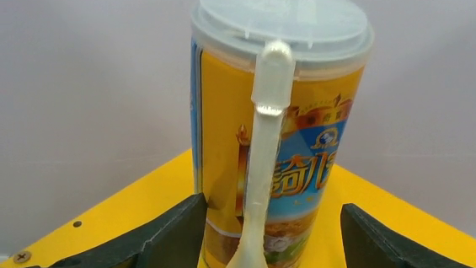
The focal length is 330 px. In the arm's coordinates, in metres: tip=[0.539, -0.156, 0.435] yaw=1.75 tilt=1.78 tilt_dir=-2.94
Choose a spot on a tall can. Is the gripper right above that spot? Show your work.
Tall can: at (285, 11)
Where the gripper would land: (273, 206)
Offset right in the picture ≈ -0.006 m, ignoring height (the point only appears right of the landing spot because of the viewpoint)
Offset up in the picture ≈ 0.024 m
Picture right, in the arm's axes = (cos(yaw), sin(yaw)) = (cos(1.75), sin(1.75)) = (-0.178, 0.984)
Picture up, in the arm's axes = (-sin(yaw), cos(yaw)) = (-0.984, -0.178)
Move = offset right × picture right + offset up × picture up = -0.006 × (-0.178, 0.984) + 0.024 × (-0.984, -0.178) = (-0.023, -0.010) m
Goal = tip + move = (0.539, -0.156) + (-0.023, -0.010) = (0.516, -0.166) m
Length of the move = √((-0.023)² + (-0.010)²) = 0.025 m
Lined up (within 0.02 m)? 0.025 ≥ 0.02, so no
